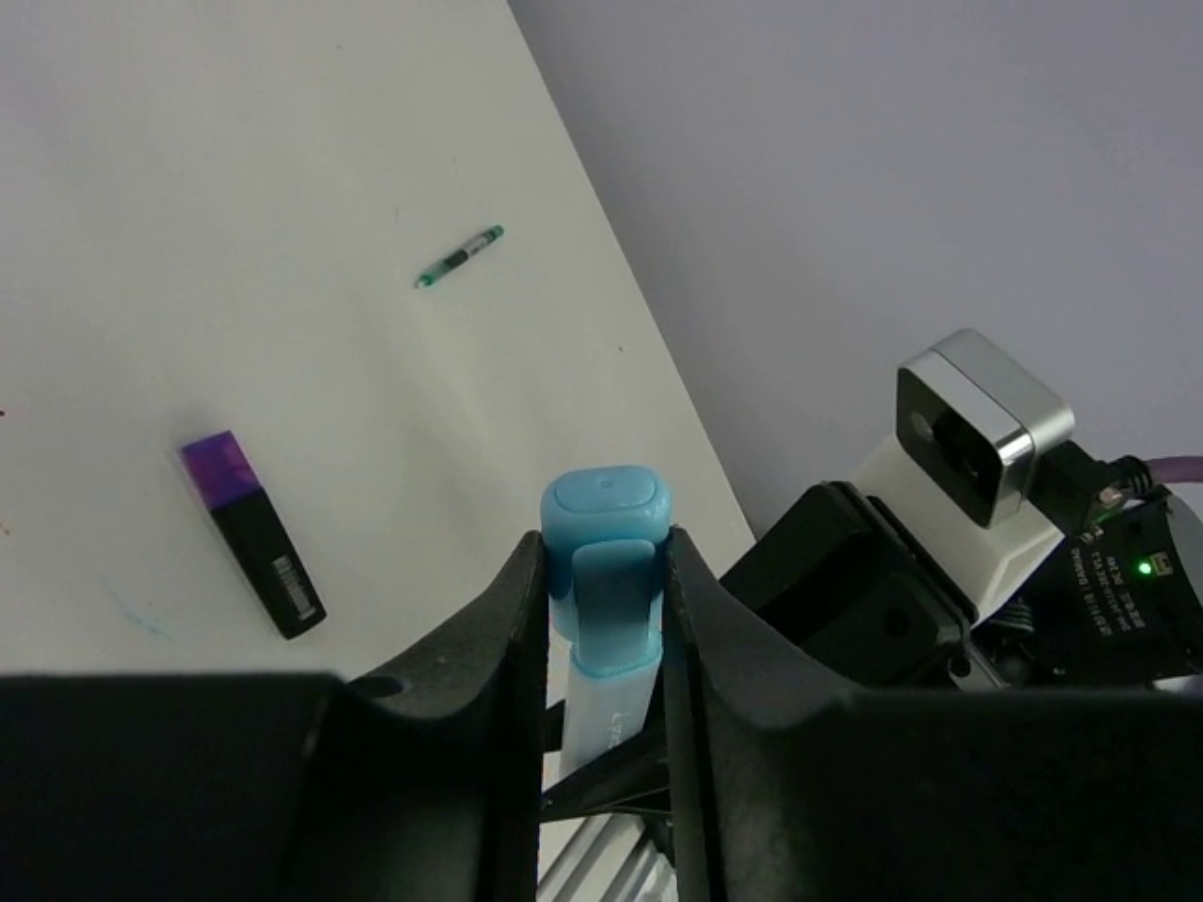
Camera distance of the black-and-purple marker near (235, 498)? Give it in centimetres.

About 34.9 centimetres.

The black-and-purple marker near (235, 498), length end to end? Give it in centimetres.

About 10.4 centimetres.

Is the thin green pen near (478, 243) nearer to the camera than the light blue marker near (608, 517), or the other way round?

The light blue marker.

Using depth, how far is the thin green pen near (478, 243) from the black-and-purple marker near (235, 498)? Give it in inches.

About 11.6 inches.

